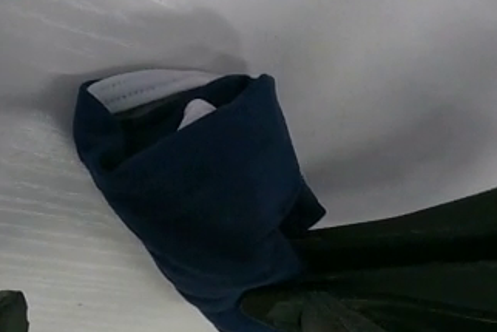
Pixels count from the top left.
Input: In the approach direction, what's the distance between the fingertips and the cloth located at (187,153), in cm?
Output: 2.9 cm
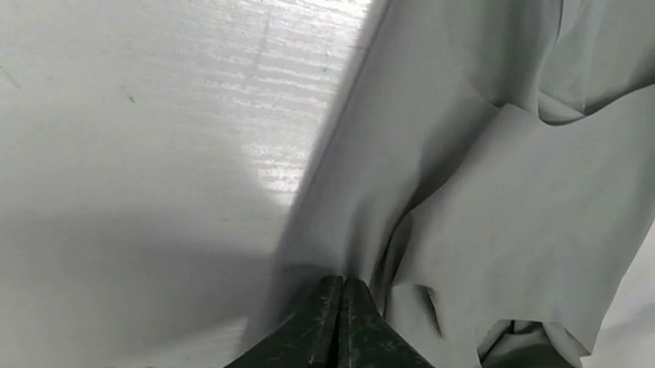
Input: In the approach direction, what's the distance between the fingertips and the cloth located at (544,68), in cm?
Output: 5.6 cm
